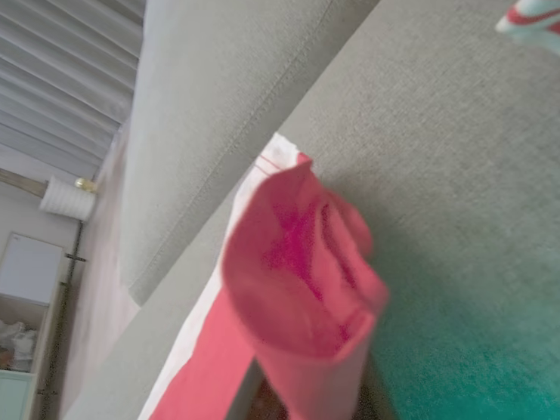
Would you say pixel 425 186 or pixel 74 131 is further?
pixel 74 131

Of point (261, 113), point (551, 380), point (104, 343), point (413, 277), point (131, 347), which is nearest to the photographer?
point (551, 380)

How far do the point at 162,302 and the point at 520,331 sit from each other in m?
0.292

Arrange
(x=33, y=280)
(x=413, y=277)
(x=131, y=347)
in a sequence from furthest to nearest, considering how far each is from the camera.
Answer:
1. (x=33, y=280)
2. (x=131, y=347)
3. (x=413, y=277)

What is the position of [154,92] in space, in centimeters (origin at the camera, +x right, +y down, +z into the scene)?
(-21.3, -19.8, 68.8)

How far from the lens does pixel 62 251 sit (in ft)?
8.976

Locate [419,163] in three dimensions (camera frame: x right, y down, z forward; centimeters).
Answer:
(5.2, -1.7, 14.0)

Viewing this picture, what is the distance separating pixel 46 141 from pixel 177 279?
4.091 m

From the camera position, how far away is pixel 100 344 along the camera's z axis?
1.814 metres

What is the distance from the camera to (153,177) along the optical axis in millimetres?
549

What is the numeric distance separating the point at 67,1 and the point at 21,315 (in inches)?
93.97

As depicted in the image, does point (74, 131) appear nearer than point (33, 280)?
No

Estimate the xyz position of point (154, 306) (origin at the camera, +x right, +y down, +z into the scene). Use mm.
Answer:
(-113, 87, 336)

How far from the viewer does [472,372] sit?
0.092 meters

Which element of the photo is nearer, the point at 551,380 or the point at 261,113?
the point at 551,380

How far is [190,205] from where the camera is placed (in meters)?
0.483

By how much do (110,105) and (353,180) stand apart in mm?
3970

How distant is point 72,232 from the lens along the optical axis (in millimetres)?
3365

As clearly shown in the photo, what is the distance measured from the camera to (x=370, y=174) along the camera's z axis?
15.9 cm

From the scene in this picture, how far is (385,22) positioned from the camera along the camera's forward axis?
0.214 m

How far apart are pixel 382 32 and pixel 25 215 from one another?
3.668 m

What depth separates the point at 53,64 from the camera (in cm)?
339.9

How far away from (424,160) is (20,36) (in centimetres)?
396.9
